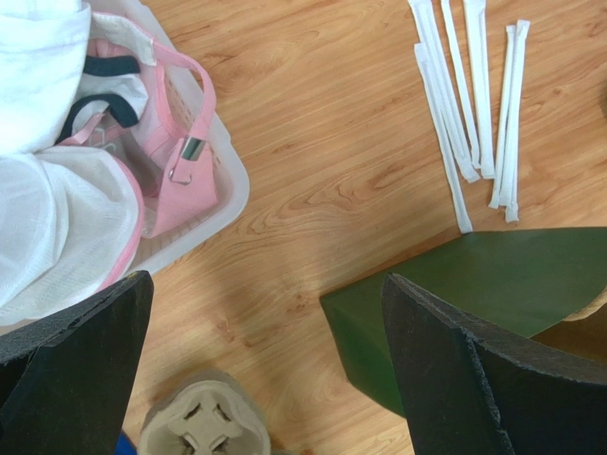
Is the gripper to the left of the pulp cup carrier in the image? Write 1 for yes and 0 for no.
0
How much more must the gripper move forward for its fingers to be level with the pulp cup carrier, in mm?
33
